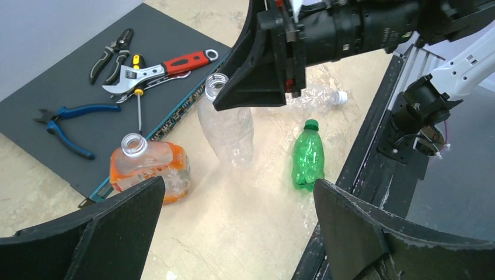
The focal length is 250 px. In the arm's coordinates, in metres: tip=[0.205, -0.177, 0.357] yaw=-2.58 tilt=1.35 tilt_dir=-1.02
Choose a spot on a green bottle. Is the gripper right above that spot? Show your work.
Green bottle: at (308, 156)
Spot straight below the gripper: (236, 248)
Gap right in the picture ≈ 0.136 m
Gap up in the picture ≈ 0.166 m
Picture right, in the arm's axes = (cos(yaw), sin(yaw)) = (cos(-2.58), sin(-2.58)) = (-0.846, -0.533)
Picture up, in the arm's axes = (-sin(yaw), cos(yaw)) = (0.533, -0.846)
Move = gap right * picture right + gap up * picture up = 0.136 * (-0.846, -0.533) + 0.166 * (0.533, -0.846) = (-0.027, -0.213) m
Target = tip + move = (0.205, -0.177) + (-0.027, -0.213) = (0.178, -0.390) m
Distance to move = sqrt((-0.027)^2 + (-0.213)^2) = 0.215 m
Lined up (within 0.02 m)? 0.215 >= 0.02, so no
